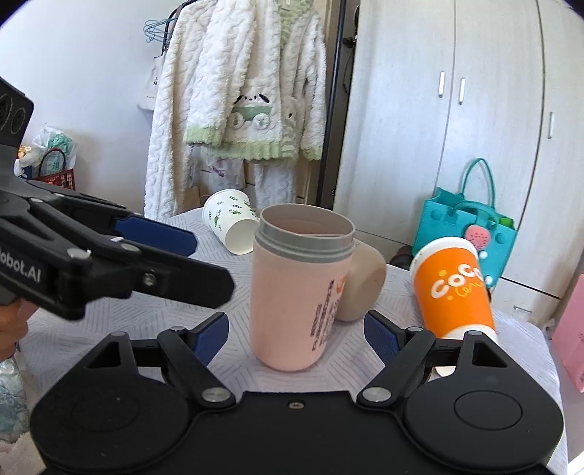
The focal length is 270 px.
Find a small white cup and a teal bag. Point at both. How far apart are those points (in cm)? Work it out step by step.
Small white cup: at (228, 212), depth ≈ 33.6 cm
Teal bag: at (447, 215), depth ≈ 66.1 cm
Difference in the image plane ≈ 50.9 cm
Depth difference = 66.1 - 33.6 = 32.5 cm
Distance = sqrt(difference in the image plane^2 + depth difference^2) = sqrt(50.9^2 + 32.5^2) = 60.4 cm
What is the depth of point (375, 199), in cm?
94.1
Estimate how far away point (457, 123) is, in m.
0.705
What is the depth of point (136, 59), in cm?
92.2
